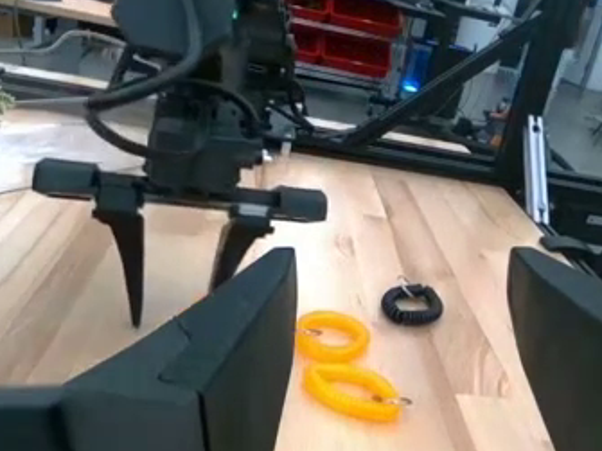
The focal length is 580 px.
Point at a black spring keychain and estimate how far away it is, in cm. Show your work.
Pixel: (417, 293)
Opposite edges: (383, 294), (441, 315)
Size in the image = √((441 − 383)² + (315 − 294)²) = 62 px
True size ≈ 4.8 cm
Depth = focal length × true size / size in the image = 580 × 4.8 / 62 = 44.9 cm
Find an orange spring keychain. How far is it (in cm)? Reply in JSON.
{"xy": [322, 320], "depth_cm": 42.2}
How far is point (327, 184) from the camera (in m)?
0.69
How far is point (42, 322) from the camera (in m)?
0.36
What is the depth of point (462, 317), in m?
0.48
